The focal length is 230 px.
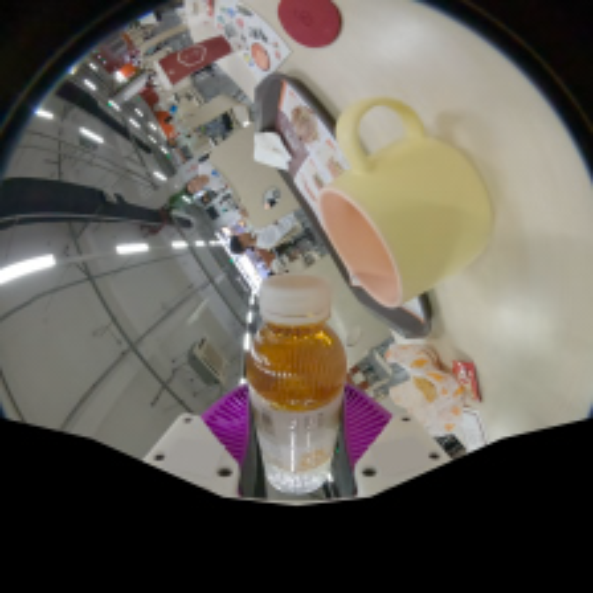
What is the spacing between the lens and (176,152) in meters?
5.612

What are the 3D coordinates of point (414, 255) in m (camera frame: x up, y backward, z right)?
(0.018, -0.095, 0.053)

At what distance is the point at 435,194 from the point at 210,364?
4.641 metres

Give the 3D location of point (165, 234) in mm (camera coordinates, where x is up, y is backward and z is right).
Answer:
(1995, -6461, -4267)

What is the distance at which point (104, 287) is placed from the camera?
3.125 meters

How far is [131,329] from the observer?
3.459m

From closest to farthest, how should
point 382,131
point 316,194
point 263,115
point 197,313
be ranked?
point 382,131, point 263,115, point 316,194, point 197,313

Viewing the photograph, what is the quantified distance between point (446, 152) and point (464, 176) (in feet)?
0.056

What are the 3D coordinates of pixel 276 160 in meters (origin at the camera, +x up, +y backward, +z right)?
(0.259, -0.388, -0.039)

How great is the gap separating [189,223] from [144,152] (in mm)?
3402

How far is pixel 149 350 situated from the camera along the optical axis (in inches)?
144.98

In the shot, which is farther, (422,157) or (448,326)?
(448,326)

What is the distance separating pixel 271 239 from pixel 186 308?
440.1cm

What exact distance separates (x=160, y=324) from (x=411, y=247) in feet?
17.413

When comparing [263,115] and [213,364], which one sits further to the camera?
[213,364]

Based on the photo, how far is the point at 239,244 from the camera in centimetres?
238.9

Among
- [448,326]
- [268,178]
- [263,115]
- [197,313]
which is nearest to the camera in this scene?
[448,326]

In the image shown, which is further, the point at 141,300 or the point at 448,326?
the point at 141,300

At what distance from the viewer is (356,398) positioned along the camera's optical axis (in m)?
0.113

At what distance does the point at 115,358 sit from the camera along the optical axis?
8.984 feet

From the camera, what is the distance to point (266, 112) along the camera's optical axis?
0.869ft

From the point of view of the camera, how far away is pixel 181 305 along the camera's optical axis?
5.572m

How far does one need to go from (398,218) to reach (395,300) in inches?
2.28
